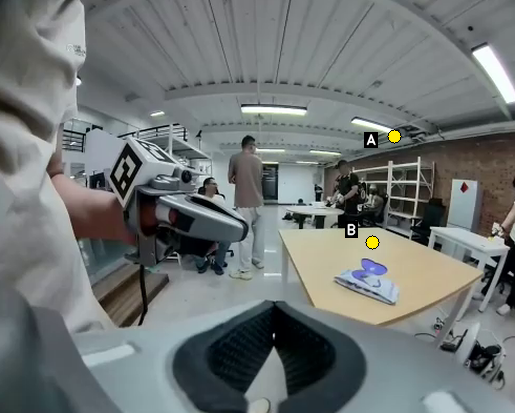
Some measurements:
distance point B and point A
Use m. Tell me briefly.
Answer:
Approximately 4.36 m.
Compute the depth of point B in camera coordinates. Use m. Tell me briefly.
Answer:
0.93 m from the camera.
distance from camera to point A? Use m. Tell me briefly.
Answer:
Around 3.28 m.
